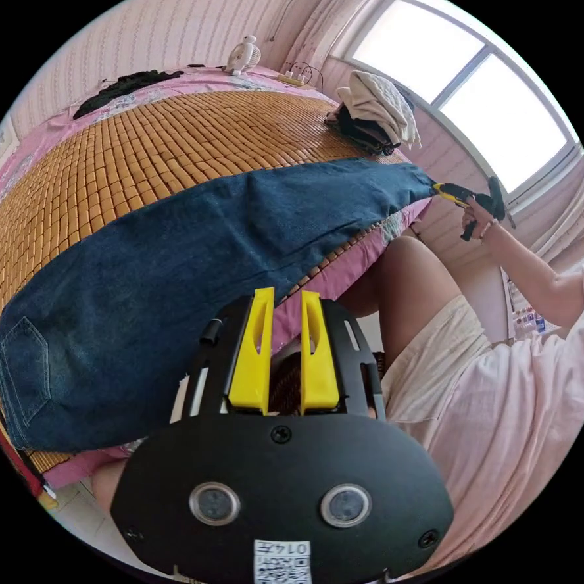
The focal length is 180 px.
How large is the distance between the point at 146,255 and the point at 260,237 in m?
0.167

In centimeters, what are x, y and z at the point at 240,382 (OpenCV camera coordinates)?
(-2.0, 3.6, 6.6)

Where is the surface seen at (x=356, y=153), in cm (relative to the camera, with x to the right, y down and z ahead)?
(24.9, -52.5, 56.4)

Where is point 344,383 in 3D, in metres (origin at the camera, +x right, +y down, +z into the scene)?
(0.021, 0.036, 0.067)

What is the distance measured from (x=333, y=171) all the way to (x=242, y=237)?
0.326m

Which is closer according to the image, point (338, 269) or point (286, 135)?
point (338, 269)

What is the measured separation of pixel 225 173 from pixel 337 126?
59.8cm

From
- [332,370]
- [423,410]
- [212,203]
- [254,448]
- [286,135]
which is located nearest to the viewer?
[254,448]

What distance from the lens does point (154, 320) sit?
0.183 meters

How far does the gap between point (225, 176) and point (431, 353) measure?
460 mm

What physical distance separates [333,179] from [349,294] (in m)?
0.322

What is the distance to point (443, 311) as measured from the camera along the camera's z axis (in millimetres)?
263

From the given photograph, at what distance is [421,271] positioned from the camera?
34.2cm

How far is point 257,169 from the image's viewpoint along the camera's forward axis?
1.143ft

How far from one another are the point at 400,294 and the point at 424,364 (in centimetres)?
15.6

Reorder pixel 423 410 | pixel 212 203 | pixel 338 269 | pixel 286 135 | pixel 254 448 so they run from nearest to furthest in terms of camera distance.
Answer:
1. pixel 254 448
2. pixel 423 410
3. pixel 212 203
4. pixel 338 269
5. pixel 286 135

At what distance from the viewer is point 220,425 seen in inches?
1.84

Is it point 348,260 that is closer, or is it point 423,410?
point 423,410

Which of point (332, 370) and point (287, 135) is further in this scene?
point (287, 135)

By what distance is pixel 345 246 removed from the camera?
0.358 metres

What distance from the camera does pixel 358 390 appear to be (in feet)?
0.211

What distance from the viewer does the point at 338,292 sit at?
347 millimetres

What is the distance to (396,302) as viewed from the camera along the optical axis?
0.346 meters
